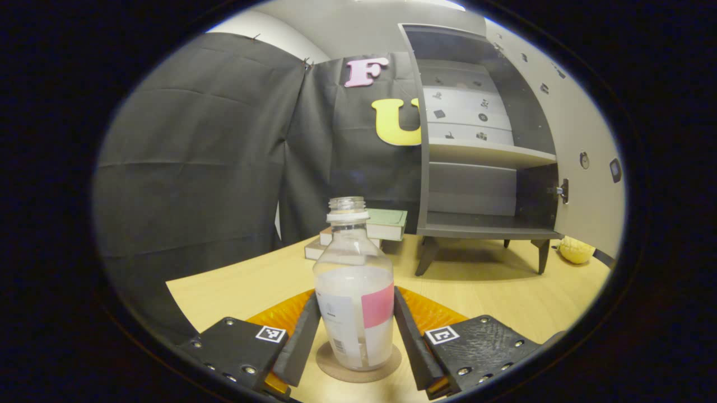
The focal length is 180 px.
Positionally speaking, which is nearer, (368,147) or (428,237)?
(428,237)

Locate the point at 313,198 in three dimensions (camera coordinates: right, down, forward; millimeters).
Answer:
(-247, -34, 986)

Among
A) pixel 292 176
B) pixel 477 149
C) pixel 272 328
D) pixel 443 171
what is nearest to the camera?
pixel 272 328

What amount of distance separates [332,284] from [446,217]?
46.6 cm

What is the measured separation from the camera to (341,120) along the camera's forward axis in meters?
0.897

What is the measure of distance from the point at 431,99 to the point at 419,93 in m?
0.372

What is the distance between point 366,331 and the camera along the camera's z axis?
0.098 m

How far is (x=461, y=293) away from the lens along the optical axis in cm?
29.2

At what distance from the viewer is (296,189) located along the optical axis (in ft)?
3.227

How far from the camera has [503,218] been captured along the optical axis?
1.463ft

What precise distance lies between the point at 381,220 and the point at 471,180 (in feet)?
1.194

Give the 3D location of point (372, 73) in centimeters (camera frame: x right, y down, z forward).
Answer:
(9.2, -93.9, 84.9)

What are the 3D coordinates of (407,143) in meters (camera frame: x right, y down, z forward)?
(0.231, -0.320, 0.766)

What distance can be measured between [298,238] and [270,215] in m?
0.248

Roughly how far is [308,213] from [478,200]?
0.842 meters

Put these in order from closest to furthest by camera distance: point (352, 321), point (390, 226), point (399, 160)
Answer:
point (352, 321) < point (390, 226) < point (399, 160)

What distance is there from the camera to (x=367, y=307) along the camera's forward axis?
99 millimetres

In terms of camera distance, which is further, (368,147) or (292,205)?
(292,205)

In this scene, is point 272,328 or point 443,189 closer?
point 272,328

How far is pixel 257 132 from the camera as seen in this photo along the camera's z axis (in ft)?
2.600

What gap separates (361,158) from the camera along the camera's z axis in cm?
86.1

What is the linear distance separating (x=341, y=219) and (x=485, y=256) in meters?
0.585

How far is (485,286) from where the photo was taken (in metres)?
0.293
